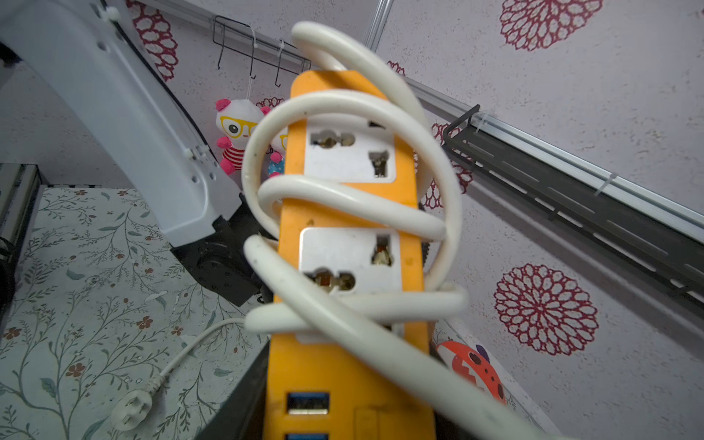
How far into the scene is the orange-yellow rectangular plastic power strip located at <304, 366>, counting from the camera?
0.070 metres.
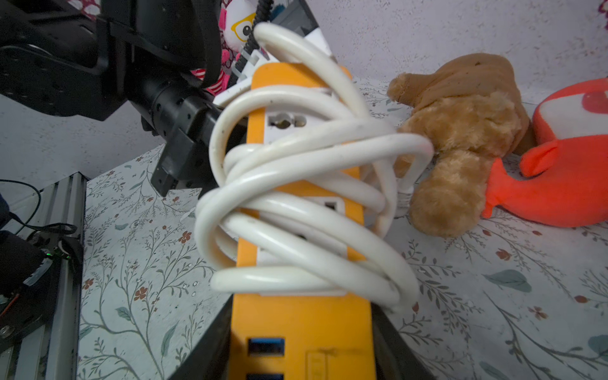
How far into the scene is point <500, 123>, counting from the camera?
0.218 metres.
